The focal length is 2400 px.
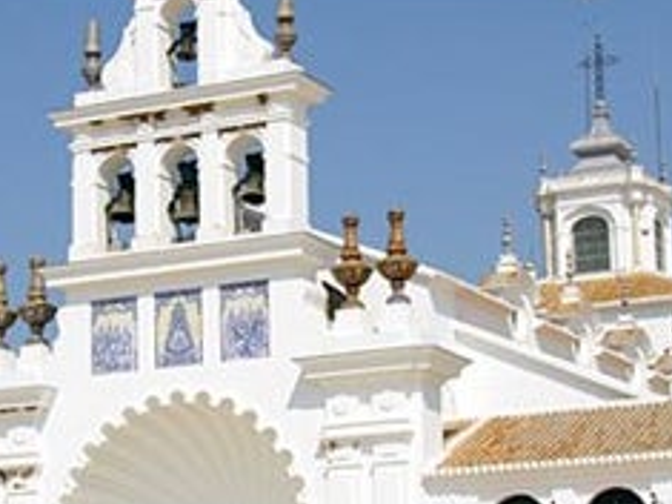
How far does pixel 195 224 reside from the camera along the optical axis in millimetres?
44765

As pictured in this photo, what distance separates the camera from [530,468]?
4121 centimetres

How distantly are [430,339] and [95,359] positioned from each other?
6.58 meters

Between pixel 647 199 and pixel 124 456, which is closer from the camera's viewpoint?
pixel 124 456

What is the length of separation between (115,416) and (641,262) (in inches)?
1171

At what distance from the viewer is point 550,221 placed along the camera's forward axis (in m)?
72.3

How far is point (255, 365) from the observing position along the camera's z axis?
43258 mm

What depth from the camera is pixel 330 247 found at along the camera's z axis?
4391 centimetres

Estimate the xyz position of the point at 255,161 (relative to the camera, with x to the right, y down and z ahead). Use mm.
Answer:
(-1484, -1669, 44515)

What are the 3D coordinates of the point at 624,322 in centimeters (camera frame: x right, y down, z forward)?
(741, 180, 6194)

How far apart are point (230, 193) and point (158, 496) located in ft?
19.7

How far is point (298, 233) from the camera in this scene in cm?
4302

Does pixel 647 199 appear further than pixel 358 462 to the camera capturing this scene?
Yes

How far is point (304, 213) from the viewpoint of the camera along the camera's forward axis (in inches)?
1726

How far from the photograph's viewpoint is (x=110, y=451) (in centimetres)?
4466

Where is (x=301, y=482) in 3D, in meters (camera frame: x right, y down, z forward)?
(-0.61, 4.09, 42.65)

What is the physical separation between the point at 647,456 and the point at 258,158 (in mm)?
9303

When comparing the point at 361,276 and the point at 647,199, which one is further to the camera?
the point at 647,199

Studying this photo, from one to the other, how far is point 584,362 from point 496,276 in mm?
4038

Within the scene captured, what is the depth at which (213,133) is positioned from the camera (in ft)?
146

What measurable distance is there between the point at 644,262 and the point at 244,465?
28762 mm
